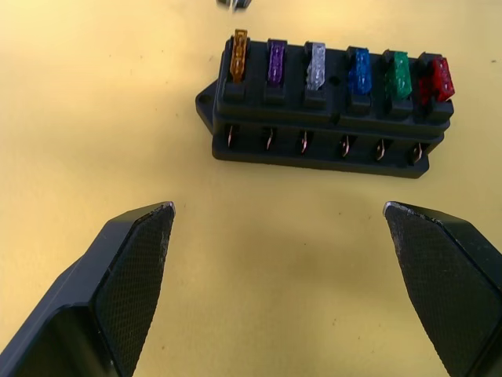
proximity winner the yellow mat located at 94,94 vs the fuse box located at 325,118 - the fuse box
